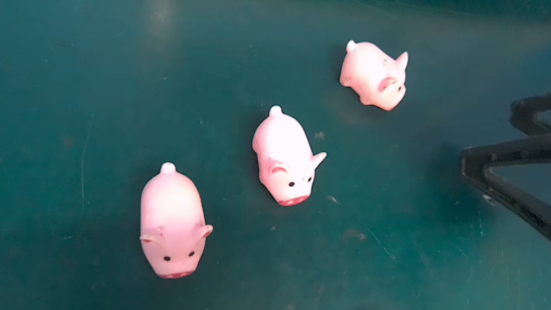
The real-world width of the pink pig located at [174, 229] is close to 30 mm.
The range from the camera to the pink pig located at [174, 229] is 168 mm.
